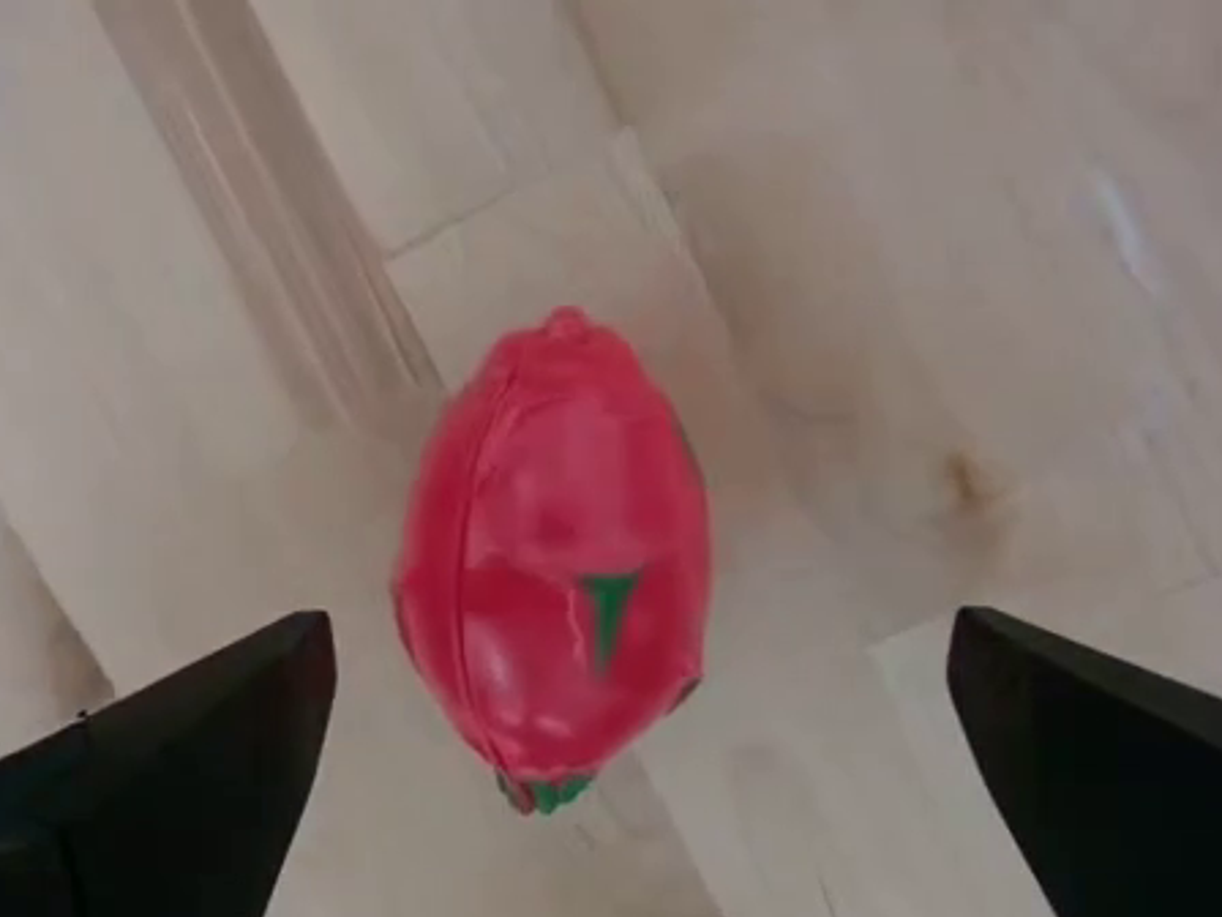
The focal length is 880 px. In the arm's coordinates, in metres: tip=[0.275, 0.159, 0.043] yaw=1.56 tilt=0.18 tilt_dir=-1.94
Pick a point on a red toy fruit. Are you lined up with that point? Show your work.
Red toy fruit: at (552, 558)
Where the gripper would land: (641, 629)
Error right in the picture: about -0.012 m
Error up in the picture: about 0.010 m
Picture right, in the arm's axes = (cos(yaw), sin(yaw)) = (cos(1.56), sin(1.56)) = (0.011, 1.000)
Picture up, in the arm's axes = (-sin(yaw), cos(yaw)) = (-1.000, 0.011)
Move = error right * picture right + error up * picture up = -0.012 * (0.011, 1.000) + 0.010 * (-1.000, 0.011) = (-0.010, -0.012) m
Target = tip + move = (0.275, 0.159) + (-0.010, -0.012) = (0.265, 0.147) m
Distance to move = sqrt((-0.010)^2 + (-0.012)^2) = 0.016 m
Lined up (within 0.02 m)? 0.016 < 0.02, so yes
